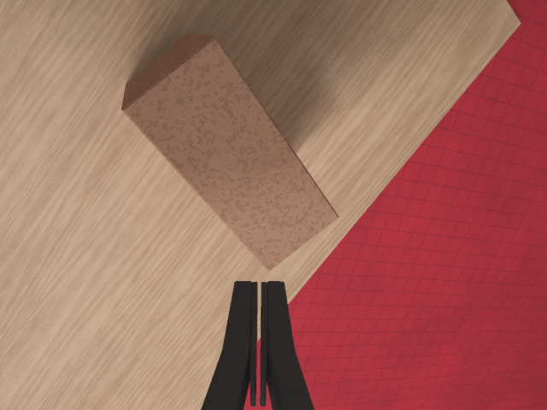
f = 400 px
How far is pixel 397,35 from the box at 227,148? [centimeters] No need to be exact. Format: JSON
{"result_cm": 16}
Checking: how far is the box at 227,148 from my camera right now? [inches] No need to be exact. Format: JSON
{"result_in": 7}
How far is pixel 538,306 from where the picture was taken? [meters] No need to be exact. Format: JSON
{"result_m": 0.43}
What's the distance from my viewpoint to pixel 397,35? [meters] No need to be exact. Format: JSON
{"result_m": 0.26}
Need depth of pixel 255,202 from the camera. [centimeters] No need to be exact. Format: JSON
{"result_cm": 18}
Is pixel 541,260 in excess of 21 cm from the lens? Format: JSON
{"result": true}
